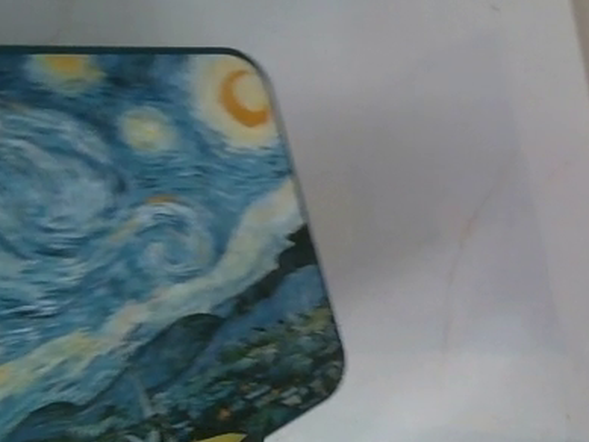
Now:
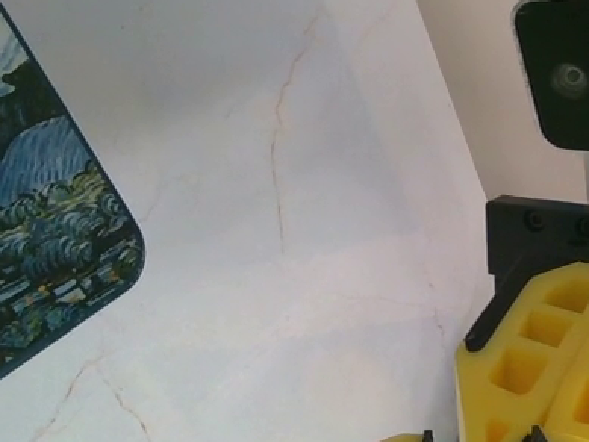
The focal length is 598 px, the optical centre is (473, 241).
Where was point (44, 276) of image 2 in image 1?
[279, 382]
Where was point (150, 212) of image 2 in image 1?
[347, 320]
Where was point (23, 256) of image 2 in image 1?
[270, 366]
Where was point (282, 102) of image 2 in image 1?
[467, 234]
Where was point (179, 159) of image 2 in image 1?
[377, 278]
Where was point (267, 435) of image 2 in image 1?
out of view
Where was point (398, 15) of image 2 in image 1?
[582, 160]
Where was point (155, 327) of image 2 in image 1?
[330, 416]
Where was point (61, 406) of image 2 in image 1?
out of view
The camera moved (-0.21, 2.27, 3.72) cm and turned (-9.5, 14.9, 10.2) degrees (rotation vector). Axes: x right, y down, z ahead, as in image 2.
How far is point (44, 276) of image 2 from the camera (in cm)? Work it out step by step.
Match in image 1: (279, 382)
Lens distortion: small
Corrected for the turn = (279, 382) rotated by (9.5, -14.9, -10.2) degrees = (120, 341)
Disparity in x = 120 − 44 = 76 px
Pixels from centre = 120 − 473 = -353 px
Depth = (focal length × move right − pixels from centre × move ahead) / disparity = (598 × (-0.21) − (-353) × 3.72) / 76 = (-125.58 − (-1313.16)) / 76 = 1187.58 / 76 = 15.6 cm
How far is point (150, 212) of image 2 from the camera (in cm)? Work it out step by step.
Match in image 1: (347, 320)
Lens distortion: small
Corrected for the turn = (347, 320) rotated by (9.5, -14.9, -10.2) degrees = (183, 260)
Disparity in y = 260 − 212 = 48 px
Pixels from centre = 260 − 241 = 19 px
Depth = (focal length × move down − pixels from centre × move ahead) / disparity = (598 × 2.27 − 19 × 3.72) / 48 = (1357.46 − 70.68) / 48 = 1286.78 / 48 = 26.8 cm
